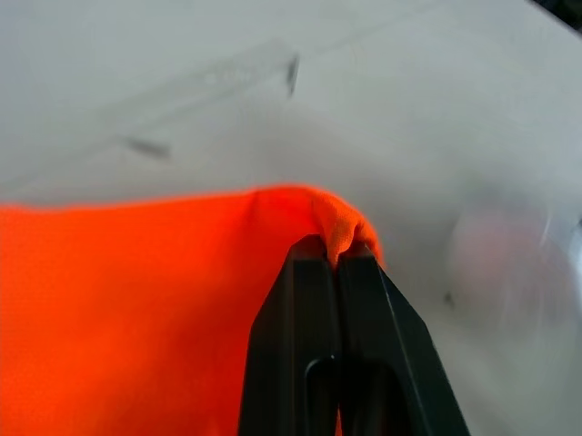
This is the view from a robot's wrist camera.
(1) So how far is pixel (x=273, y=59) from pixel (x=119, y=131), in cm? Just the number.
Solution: 13.9
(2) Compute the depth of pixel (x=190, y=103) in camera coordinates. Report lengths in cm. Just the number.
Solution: 24.0
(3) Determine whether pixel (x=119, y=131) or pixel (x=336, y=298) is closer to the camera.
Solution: pixel (x=336, y=298)
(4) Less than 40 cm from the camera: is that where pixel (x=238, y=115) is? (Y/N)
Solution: Y.
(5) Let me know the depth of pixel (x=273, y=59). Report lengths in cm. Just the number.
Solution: 28.8
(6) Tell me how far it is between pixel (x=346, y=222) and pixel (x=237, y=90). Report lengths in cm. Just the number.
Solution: 20.4
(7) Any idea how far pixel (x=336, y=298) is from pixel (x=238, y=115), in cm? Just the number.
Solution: 20.3
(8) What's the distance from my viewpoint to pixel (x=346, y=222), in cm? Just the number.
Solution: 8.6
